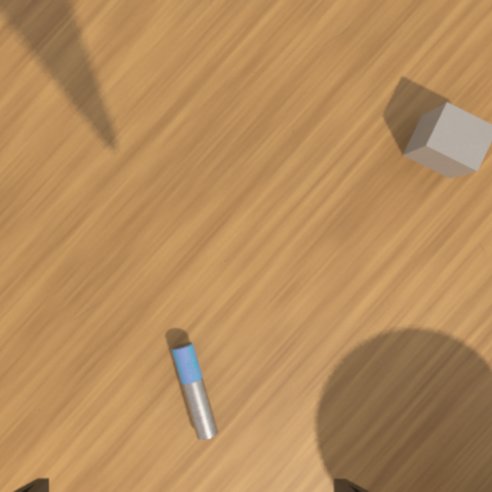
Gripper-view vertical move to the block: Up
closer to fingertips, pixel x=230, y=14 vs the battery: The battery
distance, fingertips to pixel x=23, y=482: 16.3 cm
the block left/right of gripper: Right
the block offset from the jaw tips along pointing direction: 11.2 cm
